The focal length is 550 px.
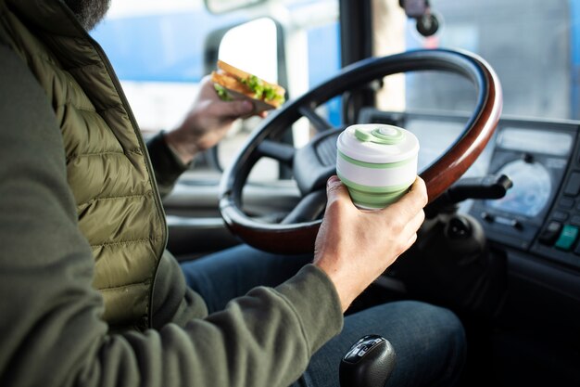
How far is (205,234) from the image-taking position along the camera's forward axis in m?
1.73

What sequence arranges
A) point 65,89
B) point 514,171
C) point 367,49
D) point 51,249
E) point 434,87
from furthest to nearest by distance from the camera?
point 434,87 > point 367,49 > point 514,171 > point 65,89 > point 51,249

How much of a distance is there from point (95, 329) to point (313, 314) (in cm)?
23

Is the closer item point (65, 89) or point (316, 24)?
point (65, 89)

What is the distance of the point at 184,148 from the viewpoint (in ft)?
4.27

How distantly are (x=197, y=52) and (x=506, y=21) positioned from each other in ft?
4.59

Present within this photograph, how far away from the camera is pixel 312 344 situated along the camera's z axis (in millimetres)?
623

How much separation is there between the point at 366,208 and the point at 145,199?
30 cm

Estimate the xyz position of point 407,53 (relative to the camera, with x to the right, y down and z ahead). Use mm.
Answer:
(241, -287, 1139)

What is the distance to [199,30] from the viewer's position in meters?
2.15

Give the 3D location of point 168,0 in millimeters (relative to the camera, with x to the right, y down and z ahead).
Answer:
(-500, -791, 2273)

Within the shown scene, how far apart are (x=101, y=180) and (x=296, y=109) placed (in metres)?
0.66

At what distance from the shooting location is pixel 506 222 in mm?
1199

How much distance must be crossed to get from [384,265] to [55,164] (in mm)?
402

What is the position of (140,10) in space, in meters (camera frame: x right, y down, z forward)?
(-0.64, -0.78, 2.38)

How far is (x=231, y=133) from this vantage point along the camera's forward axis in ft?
7.14

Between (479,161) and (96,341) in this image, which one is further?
(479,161)

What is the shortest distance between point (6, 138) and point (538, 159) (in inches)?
40.5

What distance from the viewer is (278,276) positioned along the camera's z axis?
125 cm

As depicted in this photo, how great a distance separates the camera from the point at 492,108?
890mm

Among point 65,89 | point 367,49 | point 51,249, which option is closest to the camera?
point 51,249

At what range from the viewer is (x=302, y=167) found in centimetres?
111
